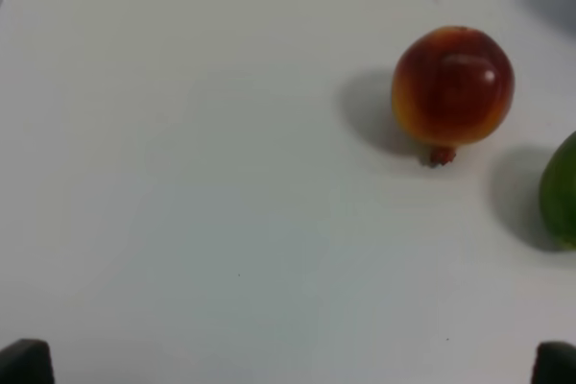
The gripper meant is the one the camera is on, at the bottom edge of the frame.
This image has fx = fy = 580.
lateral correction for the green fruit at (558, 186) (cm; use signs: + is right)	+17.3
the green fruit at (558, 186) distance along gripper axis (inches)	9.5
